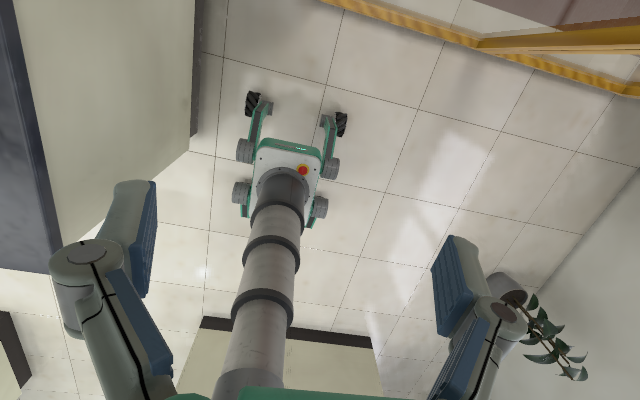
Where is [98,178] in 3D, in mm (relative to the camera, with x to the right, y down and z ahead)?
(-532, -52, 670)

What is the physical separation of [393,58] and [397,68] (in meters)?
0.045

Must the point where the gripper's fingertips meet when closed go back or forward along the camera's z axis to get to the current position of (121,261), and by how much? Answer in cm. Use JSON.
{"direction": "back", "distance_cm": 5.2}

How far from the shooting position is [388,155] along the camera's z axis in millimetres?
1419

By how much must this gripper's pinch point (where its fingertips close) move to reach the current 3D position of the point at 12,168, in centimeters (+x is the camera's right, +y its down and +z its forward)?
(-51.4, -6.7, 34.5)

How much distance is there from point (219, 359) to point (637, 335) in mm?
2215

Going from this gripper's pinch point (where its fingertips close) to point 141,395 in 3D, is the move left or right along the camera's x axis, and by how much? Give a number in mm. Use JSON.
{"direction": "left", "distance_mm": 29}

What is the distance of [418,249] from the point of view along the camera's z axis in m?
1.710

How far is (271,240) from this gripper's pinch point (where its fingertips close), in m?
0.550

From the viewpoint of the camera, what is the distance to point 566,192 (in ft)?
5.145

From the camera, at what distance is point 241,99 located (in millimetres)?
1263

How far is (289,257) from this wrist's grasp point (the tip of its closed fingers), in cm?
54.5

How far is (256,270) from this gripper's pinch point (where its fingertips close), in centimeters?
49.1

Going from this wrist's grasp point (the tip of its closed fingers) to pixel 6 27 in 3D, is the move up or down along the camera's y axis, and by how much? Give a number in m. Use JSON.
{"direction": "up", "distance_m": 0.253}

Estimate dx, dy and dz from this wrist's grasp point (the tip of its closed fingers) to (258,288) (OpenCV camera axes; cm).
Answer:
(-11.2, 15.5, 40.5)

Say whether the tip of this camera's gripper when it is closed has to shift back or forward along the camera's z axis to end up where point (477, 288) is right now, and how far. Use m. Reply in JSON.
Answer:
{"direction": "back", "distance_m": 0.029}

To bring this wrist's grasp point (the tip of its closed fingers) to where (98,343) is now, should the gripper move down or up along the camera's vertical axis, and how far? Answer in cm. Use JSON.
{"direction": "down", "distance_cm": 1.7}

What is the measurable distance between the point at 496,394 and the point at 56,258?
283.5cm

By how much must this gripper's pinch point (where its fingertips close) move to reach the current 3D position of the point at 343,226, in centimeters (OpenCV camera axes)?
(14.1, 13.9, 148.1)

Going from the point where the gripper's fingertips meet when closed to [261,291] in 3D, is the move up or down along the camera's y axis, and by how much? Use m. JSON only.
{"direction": "down", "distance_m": 0.158}
